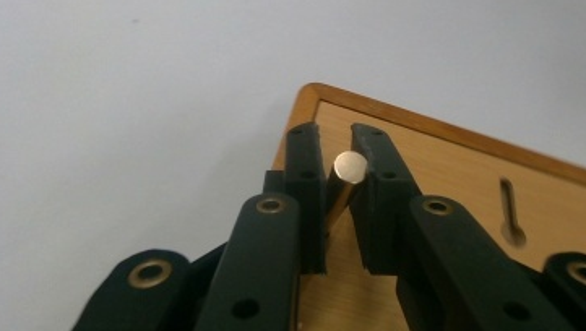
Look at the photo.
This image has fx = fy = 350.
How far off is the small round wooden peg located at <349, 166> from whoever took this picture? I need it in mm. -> 91 mm
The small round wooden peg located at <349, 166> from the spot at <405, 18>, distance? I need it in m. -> 0.183 m
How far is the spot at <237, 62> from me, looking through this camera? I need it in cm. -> 20.2 cm
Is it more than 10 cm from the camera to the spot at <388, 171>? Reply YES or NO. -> NO
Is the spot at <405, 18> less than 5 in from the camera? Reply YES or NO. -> NO
